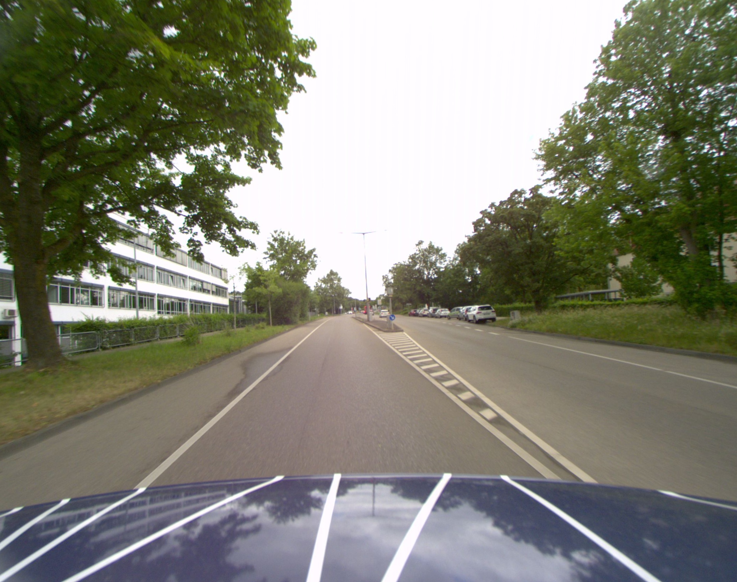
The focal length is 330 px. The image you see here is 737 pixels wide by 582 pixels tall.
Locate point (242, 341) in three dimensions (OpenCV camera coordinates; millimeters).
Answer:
(-6173, 2442, 15115)

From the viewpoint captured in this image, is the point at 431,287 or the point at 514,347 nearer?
the point at 514,347

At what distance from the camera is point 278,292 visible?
28074mm

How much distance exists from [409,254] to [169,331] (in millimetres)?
55952

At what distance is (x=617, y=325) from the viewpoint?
48.7ft

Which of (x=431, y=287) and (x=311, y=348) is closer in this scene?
(x=311, y=348)

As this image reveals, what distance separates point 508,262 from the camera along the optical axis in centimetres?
2750

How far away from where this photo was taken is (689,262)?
46.1ft

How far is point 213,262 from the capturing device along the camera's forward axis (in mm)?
58927

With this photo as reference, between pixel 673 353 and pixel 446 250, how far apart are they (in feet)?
210

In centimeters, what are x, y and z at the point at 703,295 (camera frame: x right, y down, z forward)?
(1212, 22, 1319)

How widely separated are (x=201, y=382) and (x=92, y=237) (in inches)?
226

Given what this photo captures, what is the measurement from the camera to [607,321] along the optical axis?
15731 millimetres

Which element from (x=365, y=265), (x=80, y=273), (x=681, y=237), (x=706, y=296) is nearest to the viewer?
(x=80, y=273)

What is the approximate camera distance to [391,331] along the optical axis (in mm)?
21766

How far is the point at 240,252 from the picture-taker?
13.0m

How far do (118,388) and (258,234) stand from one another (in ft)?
26.9

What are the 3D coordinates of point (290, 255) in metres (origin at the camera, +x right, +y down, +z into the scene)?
(-10.50, -4.61, 42.06)

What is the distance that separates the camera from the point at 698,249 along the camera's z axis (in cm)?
1337

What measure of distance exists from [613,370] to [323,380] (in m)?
7.21

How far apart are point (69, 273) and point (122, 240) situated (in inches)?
102

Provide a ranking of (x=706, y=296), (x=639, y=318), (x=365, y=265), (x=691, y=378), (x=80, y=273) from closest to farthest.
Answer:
(x=691, y=378)
(x=80, y=273)
(x=706, y=296)
(x=639, y=318)
(x=365, y=265)
